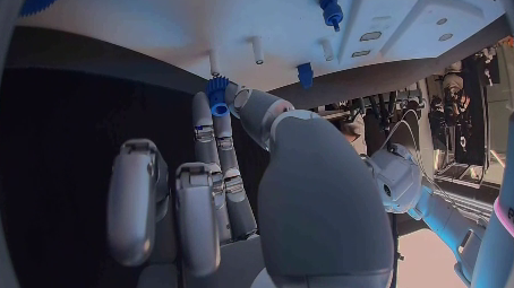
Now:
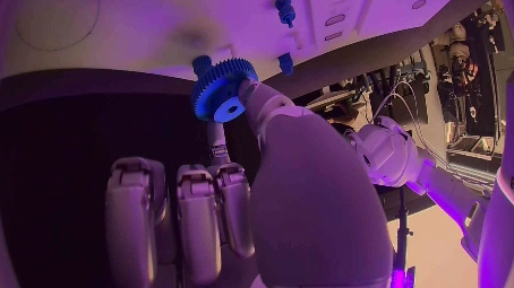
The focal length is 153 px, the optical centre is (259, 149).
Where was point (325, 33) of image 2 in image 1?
[355, 48]
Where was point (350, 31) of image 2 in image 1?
[377, 51]
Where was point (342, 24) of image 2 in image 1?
[375, 42]
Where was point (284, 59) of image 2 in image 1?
[304, 69]
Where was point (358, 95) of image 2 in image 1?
[353, 116]
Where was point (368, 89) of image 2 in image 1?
[363, 112]
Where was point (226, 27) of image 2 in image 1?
[257, 14]
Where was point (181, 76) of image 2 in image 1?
[186, 67]
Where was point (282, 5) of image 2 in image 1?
[328, 3]
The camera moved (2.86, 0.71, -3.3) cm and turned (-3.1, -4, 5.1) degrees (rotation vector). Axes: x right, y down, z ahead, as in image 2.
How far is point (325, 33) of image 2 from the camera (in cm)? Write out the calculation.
Match in image 1: (355, 48)
Lens distortion: too large to triangulate
Depth by eye: about 16.2 cm
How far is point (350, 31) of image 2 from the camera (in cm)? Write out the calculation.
Match in image 1: (377, 51)
Lens distortion: too large to triangulate
Depth by eye: about 16.5 cm
